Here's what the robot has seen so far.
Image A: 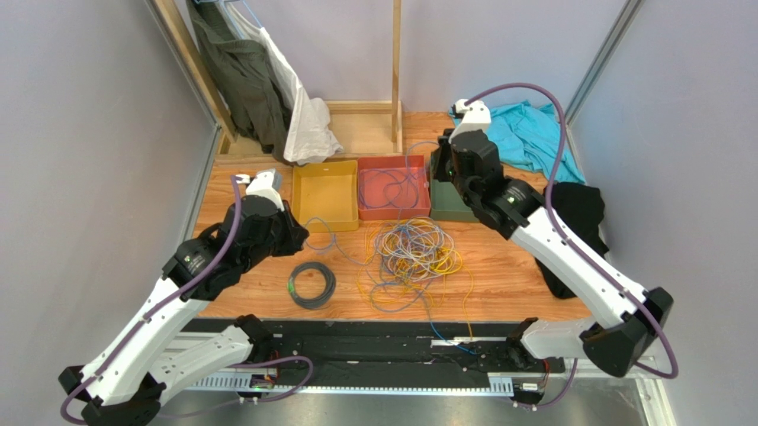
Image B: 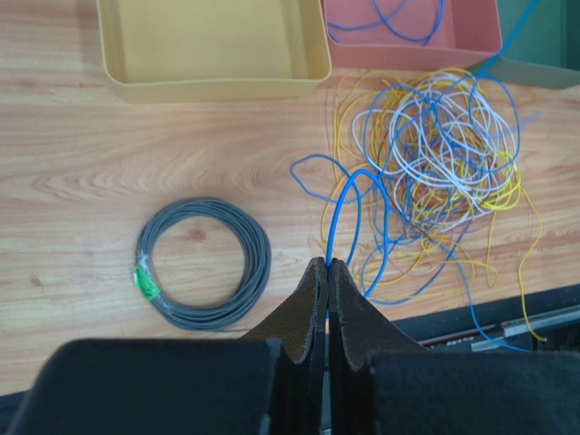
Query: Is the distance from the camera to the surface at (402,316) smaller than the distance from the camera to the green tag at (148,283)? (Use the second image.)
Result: Nope
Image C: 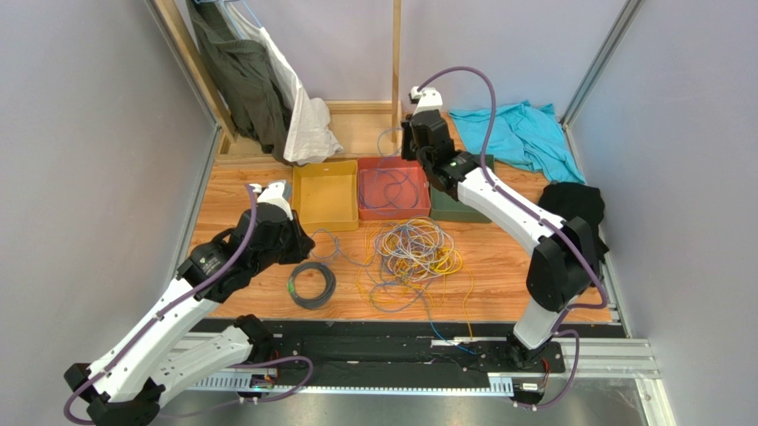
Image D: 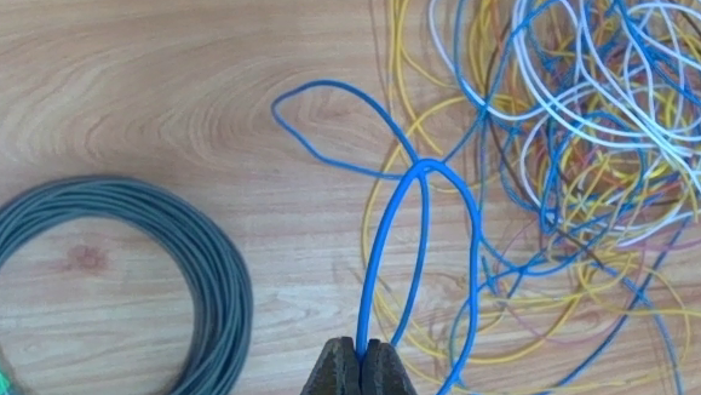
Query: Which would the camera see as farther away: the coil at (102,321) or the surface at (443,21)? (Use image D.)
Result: The surface at (443,21) lies farther out.
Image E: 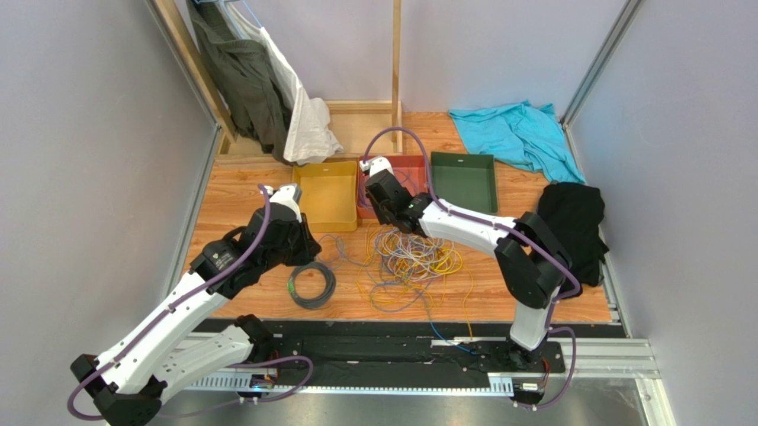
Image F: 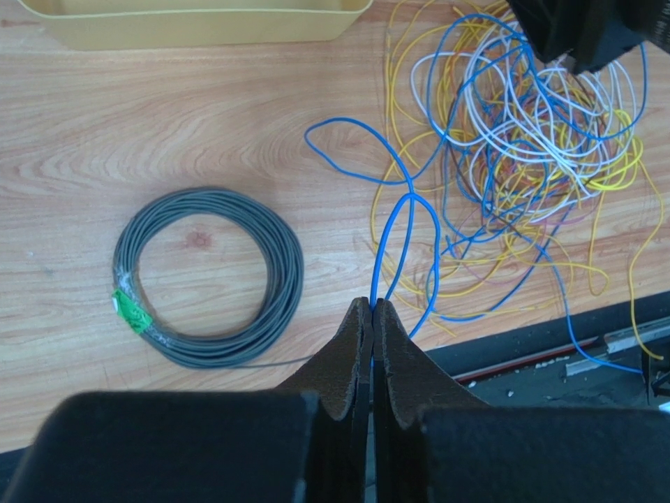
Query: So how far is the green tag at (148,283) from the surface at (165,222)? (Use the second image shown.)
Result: About 5.5 centimetres, straight-line.
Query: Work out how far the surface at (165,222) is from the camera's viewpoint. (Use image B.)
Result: Depth: 36.3 centimetres.
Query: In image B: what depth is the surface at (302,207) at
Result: 40.5 centimetres.
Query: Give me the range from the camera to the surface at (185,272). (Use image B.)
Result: Roughly 37.5 centimetres.
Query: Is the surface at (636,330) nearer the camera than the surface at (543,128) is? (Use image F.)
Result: Nope
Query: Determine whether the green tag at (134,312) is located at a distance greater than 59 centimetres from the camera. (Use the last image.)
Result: Nope
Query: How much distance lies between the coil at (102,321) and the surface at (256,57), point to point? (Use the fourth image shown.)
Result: Roughly 13.4 centimetres in a straight line.
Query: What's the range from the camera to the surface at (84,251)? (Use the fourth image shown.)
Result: It's about 33.2 centimetres away.
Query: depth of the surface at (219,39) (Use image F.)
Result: 29.1 centimetres.
